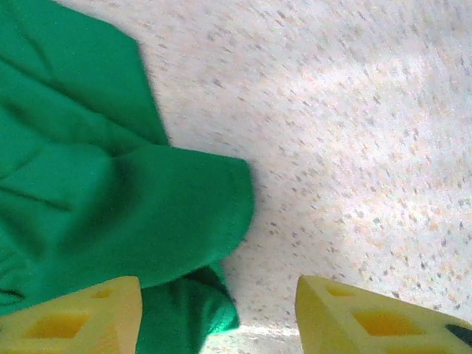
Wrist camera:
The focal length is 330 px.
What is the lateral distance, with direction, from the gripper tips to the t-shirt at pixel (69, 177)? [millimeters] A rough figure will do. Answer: Left by 98 mm.
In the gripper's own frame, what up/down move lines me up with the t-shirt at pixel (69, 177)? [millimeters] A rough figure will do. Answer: Down by 28 mm.
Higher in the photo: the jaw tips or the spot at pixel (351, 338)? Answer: The jaw tips.
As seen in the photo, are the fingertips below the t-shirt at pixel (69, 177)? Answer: Yes.
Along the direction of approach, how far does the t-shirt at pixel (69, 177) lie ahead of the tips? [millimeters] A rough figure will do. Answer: 125 mm.
